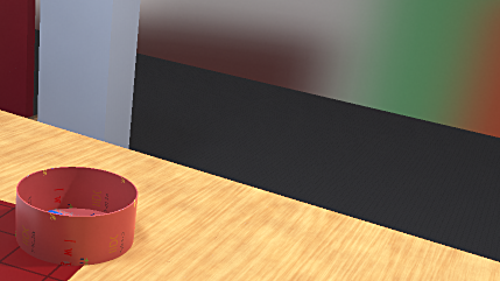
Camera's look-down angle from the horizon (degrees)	19 degrees
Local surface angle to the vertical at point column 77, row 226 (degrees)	0 degrees
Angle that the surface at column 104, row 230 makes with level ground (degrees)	90 degrees
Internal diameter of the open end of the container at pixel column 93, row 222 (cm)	12.8 centimeters
